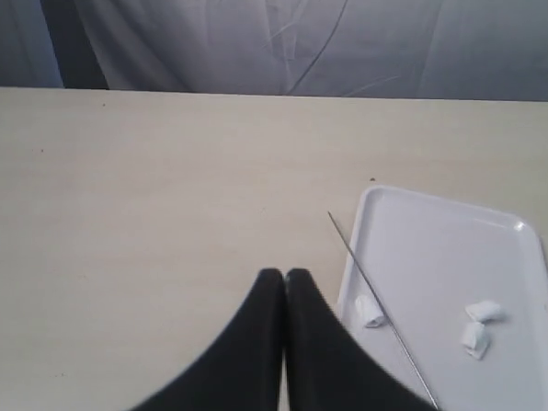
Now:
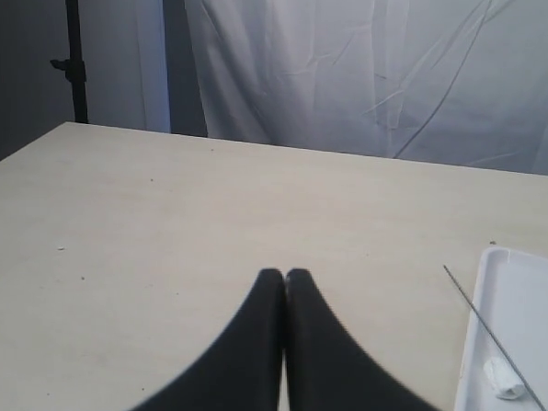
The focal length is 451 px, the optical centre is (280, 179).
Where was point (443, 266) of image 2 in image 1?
[327, 212]
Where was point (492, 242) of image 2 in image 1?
[372, 179]
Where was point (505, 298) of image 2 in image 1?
[377, 235]
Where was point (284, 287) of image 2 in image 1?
on the gripper
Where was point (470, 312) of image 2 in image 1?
[347, 254]
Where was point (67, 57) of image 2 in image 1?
out of view
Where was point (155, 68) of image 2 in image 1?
[27, 1]
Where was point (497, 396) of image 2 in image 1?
[364, 326]
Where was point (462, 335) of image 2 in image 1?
[339, 275]
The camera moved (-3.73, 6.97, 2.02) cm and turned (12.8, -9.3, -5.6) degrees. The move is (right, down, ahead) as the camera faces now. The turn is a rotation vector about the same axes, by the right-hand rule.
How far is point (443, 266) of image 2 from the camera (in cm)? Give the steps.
Match in image 1: (327, 212)
Lens distortion: small
Without the rotation = (327, 212) rotated by (-12.8, 9.3, 5.6) degrees = (398, 328)
Disparity in y = 328 − 266 = 62 px
Pixels from centre = 328 − 179 = 149 px
Depth = (focal length × move down − pixels from centre × move ahead) ÷ disparity = (451 × 6.97 − 149 × 2.02) ÷ 62 = (3143.47 − 300.98) ÷ 62 = 2842.49 ÷ 62 = 45.8 cm
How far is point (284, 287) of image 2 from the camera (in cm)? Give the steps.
Match in image 1: it moves with the camera, so can't triangulate
Depth ≈ 10.3 cm
